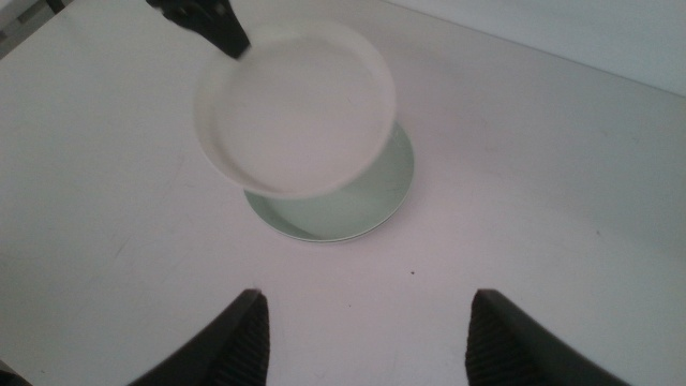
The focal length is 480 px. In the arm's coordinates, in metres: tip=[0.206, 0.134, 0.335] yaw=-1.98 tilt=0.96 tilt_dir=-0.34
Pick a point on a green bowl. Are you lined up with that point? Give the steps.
Green bowl: at (369, 204)
Where the gripper would land if it went straight down: below the image
Error right in the image ≈ -0.012 m
Error up in the image ≈ 0.234 m
Image right, in the arm's axes = (cos(yaw), sin(yaw)) = (cos(-1.98), sin(-1.98)) = (-0.398, -0.917)
Image up, in the arm's axes = (-sin(yaw), cos(yaw)) = (0.917, -0.398)
Move = error right * image right + error up * image up = -0.012 * (-0.398, -0.917) + 0.234 * (0.917, -0.398) = (0.219, -0.082) m
New position = tip + move = (0.206, 0.134) + (0.219, -0.082) = (0.425, 0.052) m
Distance to move = sqrt(0.219^2 + (-0.082)^2) = 0.234 m
Lined up (within 0.02 m)? 0.234 >= 0.02, so no
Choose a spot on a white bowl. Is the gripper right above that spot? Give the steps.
White bowl: at (300, 118)
Where the gripper would land if it went straight down: below the image
Error right in the image ≈ -0.069 m
Error up in the image ≈ 0.270 m
Image right, in the arm's axes = (cos(yaw), sin(yaw)) = (cos(-1.98), sin(-1.98)) = (-0.398, -0.917)
Image up, in the arm's axes = (-sin(yaw), cos(yaw)) = (0.917, -0.398)
Move = error right * image right + error up * image up = -0.069 * (-0.398, -0.917) + 0.270 * (0.917, -0.398) = (0.275, -0.044) m
New position = tip + move = (0.206, 0.134) + (0.275, -0.044) = (0.481, 0.090) m
Distance to move = sqrt(0.275^2 + (-0.044)^2) = 0.278 m
Lined up (within 0.02 m)? 0.278 >= 0.02, so no
